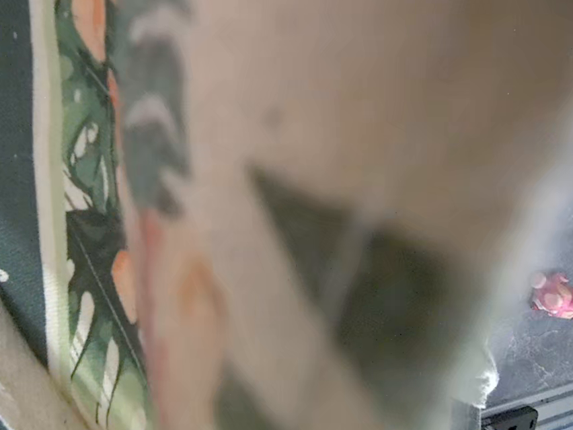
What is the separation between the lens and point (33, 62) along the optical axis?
85 millimetres

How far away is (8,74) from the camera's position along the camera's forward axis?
90 mm

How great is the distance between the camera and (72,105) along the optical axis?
8.2 cm

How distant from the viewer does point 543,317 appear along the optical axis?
593mm

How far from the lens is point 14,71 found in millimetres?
89

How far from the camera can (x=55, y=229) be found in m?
0.092

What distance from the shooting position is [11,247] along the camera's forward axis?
0.330 ft

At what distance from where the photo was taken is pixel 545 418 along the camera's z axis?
2.136 feet
